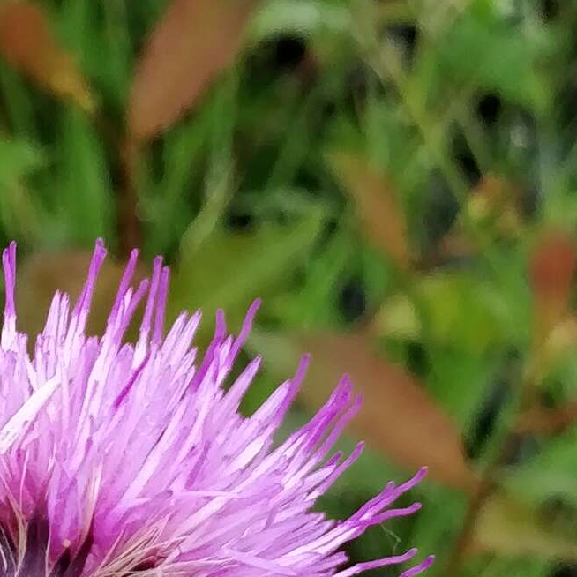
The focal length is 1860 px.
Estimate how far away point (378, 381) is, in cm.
29.9
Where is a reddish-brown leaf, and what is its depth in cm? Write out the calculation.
Position in the image: (382, 403)
Opposite edges: (258, 333), (478, 477)
Size in the image = √((478 - 258)² + (477 - 333)²) = 263 px
Real size ≈ 4.2 cm
Depth = focal length × real size / size in the image = 1860 × 4.2 / 263 = 29.7 cm
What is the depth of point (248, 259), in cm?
30.8
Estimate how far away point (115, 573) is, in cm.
24.6
